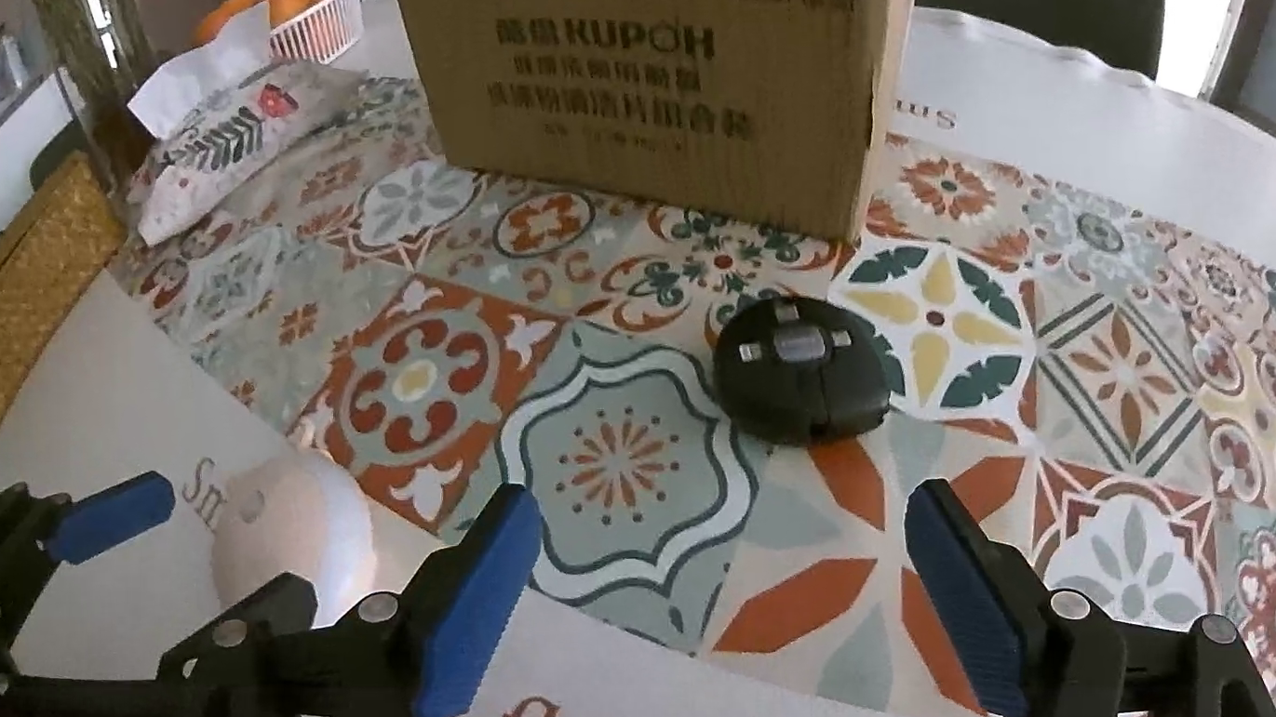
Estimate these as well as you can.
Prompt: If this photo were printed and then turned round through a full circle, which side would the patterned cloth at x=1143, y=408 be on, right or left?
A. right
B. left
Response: A

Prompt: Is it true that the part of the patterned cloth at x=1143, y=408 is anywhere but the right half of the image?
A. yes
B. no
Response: B

